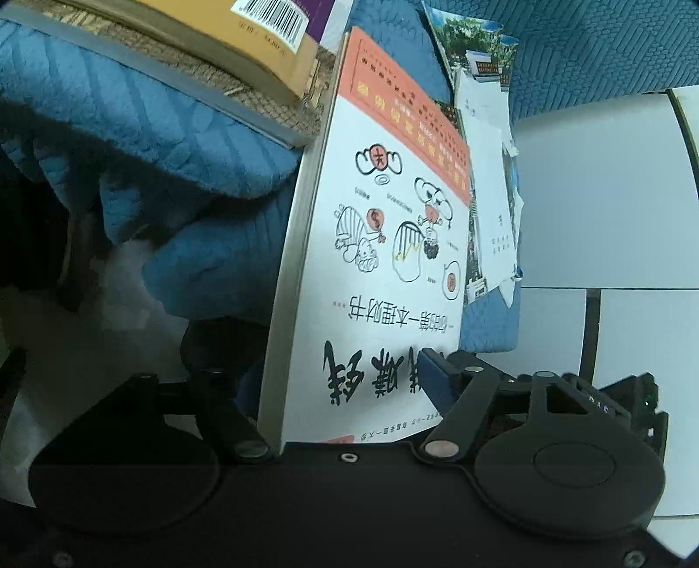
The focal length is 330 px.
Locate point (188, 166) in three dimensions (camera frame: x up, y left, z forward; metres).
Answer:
(0.037, 0.053, 0.095)

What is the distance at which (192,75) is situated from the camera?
7.8 cm

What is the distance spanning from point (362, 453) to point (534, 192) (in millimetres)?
590

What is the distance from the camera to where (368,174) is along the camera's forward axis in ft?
0.514

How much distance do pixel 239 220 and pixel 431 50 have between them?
0.271 m

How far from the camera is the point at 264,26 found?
81mm

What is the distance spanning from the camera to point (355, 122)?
0.149 metres

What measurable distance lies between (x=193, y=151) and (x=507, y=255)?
34.3 centimetres

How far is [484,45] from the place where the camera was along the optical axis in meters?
0.328

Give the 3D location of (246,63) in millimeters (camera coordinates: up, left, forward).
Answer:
(65, 31, 81)

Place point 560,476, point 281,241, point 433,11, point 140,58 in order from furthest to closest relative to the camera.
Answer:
point 433,11
point 281,241
point 140,58
point 560,476

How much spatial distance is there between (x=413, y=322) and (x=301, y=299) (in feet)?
0.277

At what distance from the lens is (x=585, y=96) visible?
14.14 inches

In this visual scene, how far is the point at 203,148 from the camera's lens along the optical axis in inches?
3.75

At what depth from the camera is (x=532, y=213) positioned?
0.515 m

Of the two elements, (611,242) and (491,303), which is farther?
(611,242)

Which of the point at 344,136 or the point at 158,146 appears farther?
the point at 344,136

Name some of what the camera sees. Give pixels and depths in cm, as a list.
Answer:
- blue quilted cover [153,144]: 8.3 cm
